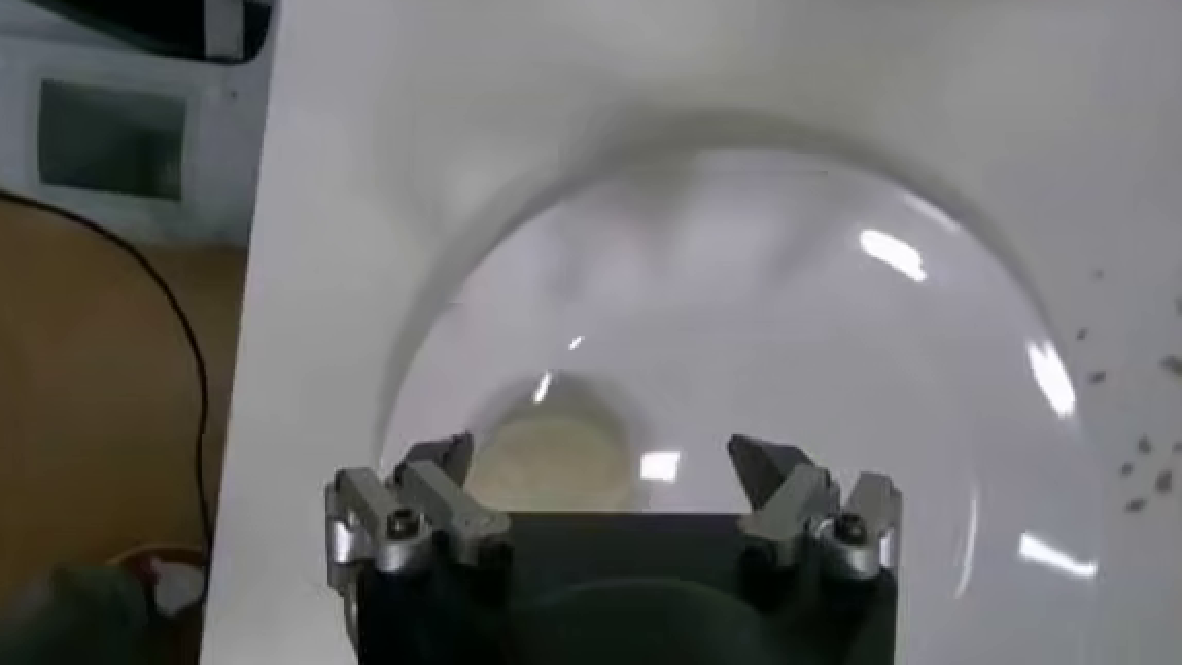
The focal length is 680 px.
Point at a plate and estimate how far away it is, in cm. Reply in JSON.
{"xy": [740, 293], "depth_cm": 30.4}
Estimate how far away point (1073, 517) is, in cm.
31.1
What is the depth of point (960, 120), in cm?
32.1
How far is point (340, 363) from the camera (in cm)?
30.2
